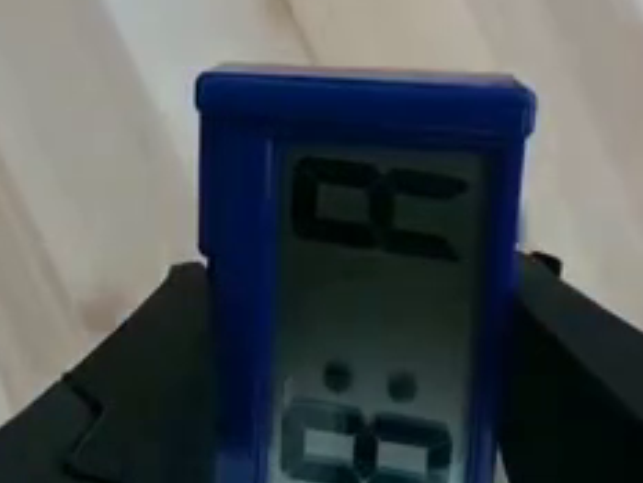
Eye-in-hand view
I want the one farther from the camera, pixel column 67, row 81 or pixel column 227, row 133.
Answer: pixel column 67, row 81
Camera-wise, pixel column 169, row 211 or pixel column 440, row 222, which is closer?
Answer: pixel column 440, row 222
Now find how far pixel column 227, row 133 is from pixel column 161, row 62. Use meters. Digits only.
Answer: 0.167
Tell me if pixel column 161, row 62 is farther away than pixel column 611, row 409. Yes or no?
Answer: yes
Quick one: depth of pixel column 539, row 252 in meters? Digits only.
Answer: 0.262
